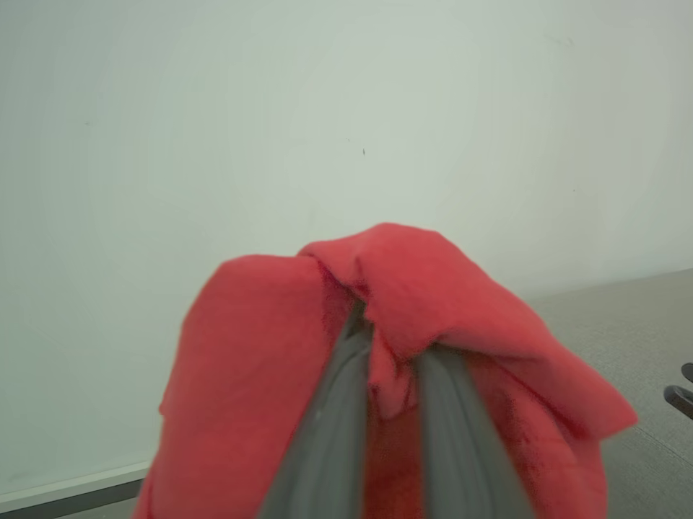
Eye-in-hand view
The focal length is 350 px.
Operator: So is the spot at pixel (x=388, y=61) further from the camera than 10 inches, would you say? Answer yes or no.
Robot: Yes
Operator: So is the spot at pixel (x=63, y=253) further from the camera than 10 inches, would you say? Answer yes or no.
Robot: Yes
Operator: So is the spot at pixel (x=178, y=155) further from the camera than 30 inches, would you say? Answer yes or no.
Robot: No
